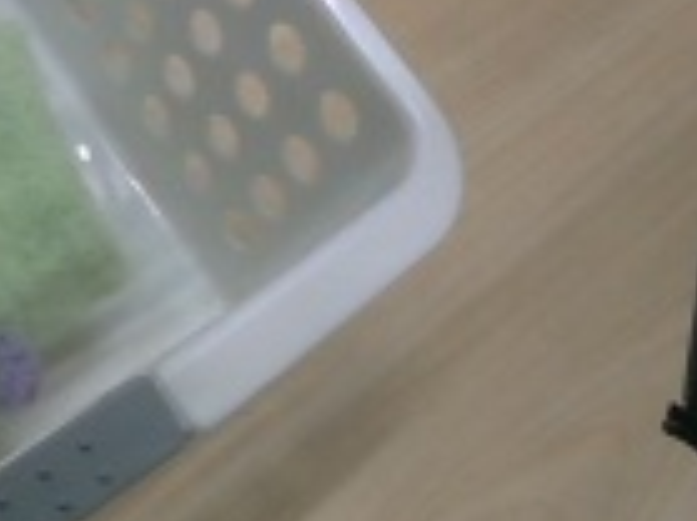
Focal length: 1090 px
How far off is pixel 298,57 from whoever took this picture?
approx. 7.3 in
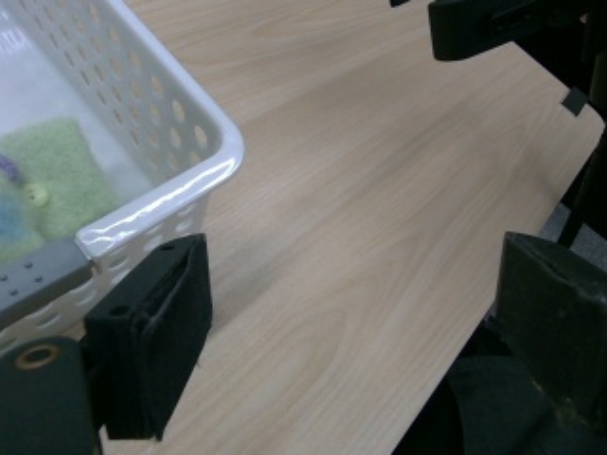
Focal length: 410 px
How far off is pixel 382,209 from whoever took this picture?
approx. 10.4 in
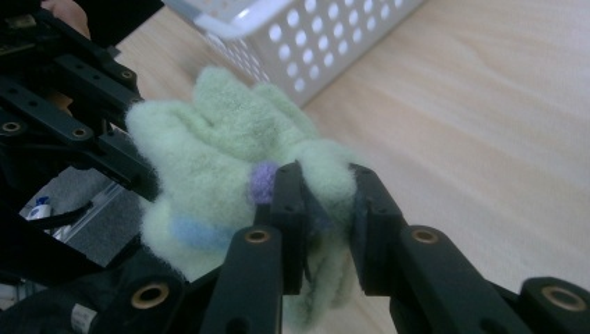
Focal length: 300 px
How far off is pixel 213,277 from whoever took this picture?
approx. 2.4 in
